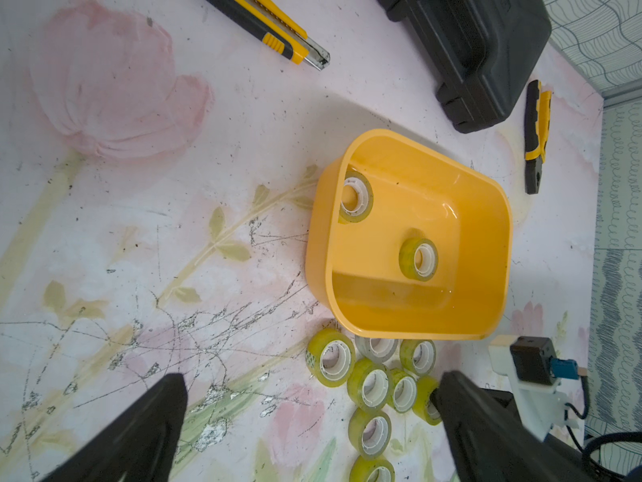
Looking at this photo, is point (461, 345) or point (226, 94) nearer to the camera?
point (226, 94)

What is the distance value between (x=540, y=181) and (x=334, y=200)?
422 mm

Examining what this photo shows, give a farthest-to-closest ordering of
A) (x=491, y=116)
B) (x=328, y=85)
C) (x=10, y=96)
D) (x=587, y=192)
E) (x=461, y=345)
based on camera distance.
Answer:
1. (x=587, y=192)
2. (x=461, y=345)
3. (x=491, y=116)
4. (x=328, y=85)
5. (x=10, y=96)

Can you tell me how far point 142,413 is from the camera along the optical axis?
0.07 meters

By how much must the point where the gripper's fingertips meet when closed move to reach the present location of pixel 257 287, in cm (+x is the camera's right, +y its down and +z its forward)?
(-5.5, -1.0, 14.5)

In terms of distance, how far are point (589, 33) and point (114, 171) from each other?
76.3cm

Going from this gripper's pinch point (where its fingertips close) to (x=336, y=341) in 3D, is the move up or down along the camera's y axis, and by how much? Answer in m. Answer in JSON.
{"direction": "down", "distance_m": 0.043}

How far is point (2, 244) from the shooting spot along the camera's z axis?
16.3 centimetres

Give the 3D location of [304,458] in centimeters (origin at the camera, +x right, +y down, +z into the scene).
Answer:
(-1.7, 19.7, 26.5)

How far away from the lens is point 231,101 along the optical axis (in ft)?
0.75

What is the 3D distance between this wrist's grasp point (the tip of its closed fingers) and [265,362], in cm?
16.5

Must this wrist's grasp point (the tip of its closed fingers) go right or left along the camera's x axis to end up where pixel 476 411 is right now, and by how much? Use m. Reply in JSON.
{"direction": "right", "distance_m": 0.047}

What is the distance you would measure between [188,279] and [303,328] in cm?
11.4

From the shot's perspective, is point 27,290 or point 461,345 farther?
point 461,345

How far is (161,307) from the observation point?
0.20 meters

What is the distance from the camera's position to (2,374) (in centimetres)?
16.4

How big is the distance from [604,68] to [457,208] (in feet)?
1.76

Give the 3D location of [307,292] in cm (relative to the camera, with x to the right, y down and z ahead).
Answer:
(-1.4, 4.6, 26.5)

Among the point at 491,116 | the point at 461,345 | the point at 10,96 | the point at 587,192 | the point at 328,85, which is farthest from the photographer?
the point at 587,192

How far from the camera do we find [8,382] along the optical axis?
6.52 inches

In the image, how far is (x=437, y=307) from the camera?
0.35 meters

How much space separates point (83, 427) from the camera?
184 mm

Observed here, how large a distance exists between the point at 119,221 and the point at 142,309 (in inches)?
2.47

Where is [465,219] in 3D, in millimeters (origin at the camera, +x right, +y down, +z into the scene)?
(188, -26, 357)

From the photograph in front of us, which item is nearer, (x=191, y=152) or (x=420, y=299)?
(x=191, y=152)

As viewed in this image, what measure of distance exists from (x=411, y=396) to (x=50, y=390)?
1.048 ft

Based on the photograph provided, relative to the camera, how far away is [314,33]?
0.27 metres
